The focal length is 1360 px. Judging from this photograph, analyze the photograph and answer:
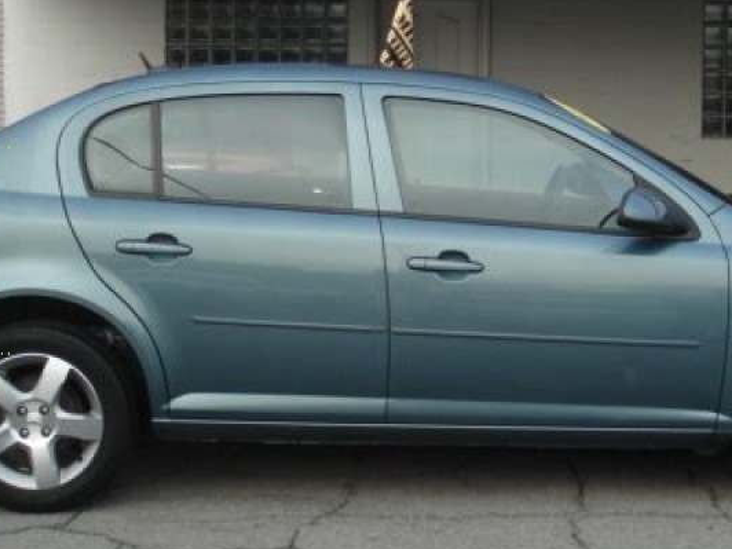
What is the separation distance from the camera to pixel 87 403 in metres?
5.03

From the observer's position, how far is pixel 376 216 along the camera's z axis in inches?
194

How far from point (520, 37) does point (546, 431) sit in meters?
7.71

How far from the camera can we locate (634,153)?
500 centimetres

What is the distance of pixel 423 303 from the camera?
4.86 meters

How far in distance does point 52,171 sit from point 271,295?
94cm

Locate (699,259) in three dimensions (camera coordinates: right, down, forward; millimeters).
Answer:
(1198, -54, 4850)

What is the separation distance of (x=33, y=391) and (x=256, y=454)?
122 cm

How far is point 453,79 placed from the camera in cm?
518

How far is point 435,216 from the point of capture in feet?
16.2

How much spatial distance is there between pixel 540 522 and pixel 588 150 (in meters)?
1.37

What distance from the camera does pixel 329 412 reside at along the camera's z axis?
196 inches

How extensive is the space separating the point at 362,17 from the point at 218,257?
25.2ft

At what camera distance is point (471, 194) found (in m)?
4.99

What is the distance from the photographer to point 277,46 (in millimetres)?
12318

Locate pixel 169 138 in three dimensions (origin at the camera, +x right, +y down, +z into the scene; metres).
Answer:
(-0.73, -0.51, 5.08)

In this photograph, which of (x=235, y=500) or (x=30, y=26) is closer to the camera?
(x=235, y=500)

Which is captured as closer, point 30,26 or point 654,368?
point 654,368

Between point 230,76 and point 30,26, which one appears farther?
point 30,26

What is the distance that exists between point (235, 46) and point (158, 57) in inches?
27.9

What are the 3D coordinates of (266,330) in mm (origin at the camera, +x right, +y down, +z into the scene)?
(-355, 200, 4904)
